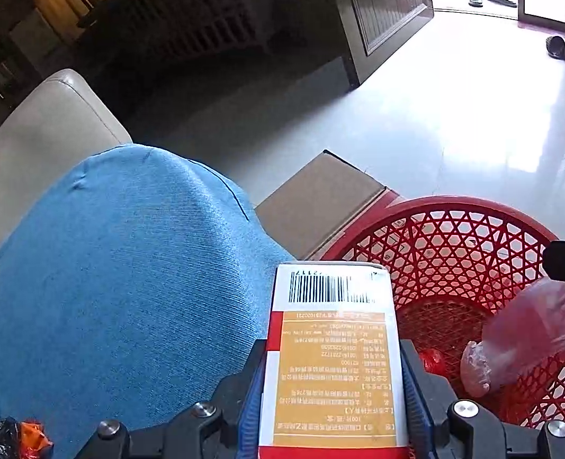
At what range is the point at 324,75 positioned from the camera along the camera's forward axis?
1.480 meters

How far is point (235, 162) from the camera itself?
1.336 meters

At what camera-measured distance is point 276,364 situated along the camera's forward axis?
99 millimetres

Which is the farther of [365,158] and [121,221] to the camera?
[365,158]

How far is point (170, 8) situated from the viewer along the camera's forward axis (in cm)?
155.4

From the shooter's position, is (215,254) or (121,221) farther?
(121,221)

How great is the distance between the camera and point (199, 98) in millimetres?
1878

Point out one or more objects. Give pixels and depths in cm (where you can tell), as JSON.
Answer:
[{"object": "crumpled black-and-orange wrapper", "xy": [16, 455]}, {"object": "red plastic lattice basket", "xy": [442, 240], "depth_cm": 27.2}, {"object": "orange-and-white cardboard box", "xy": [333, 368], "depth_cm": 9.6}]

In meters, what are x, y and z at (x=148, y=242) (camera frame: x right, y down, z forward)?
(-0.126, 0.010, 0.285)

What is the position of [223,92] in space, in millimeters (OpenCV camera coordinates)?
(-364, -810, 1784)

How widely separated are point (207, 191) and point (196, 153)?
4.261 feet

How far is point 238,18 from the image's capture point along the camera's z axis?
4.856 feet

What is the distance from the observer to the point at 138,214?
0.319 m

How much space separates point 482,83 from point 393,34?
0.531 meters

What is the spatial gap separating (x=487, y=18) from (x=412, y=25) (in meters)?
0.565

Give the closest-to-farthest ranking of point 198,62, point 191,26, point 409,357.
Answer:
point 409,357, point 191,26, point 198,62

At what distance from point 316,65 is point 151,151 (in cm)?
145.6

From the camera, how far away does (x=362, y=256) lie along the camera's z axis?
0.275 meters
